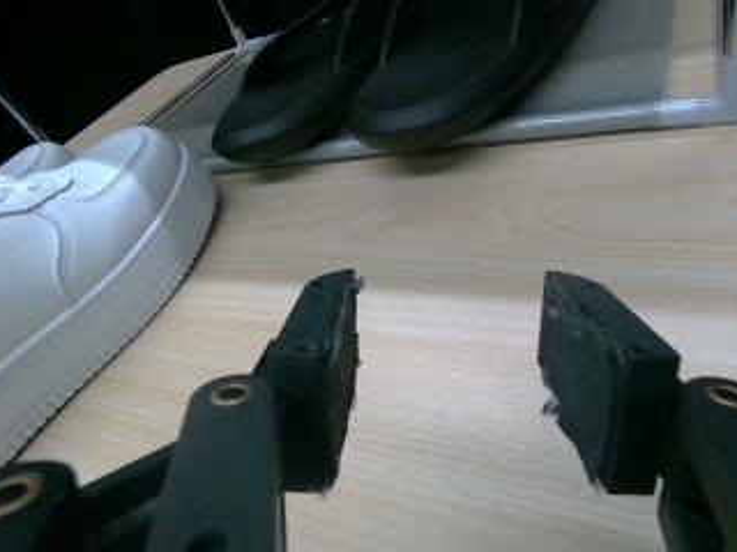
Pixel x=360, y=380 sits 17.4 cm from the camera.
Pixel x=79, y=212 is at a depth of 24.1 cm.
In this image, the depth of pixel x=31, y=235 is roughly 22.5 cm.
